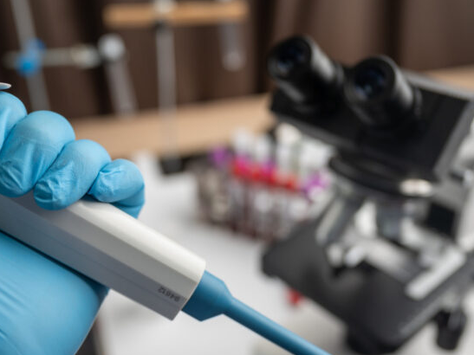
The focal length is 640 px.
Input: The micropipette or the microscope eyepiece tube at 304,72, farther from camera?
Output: Looks like the microscope eyepiece tube.
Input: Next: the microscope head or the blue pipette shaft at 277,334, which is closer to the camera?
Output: Pretty sure it's the blue pipette shaft.
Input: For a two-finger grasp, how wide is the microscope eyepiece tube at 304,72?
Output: Best guess: 3.2 cm.
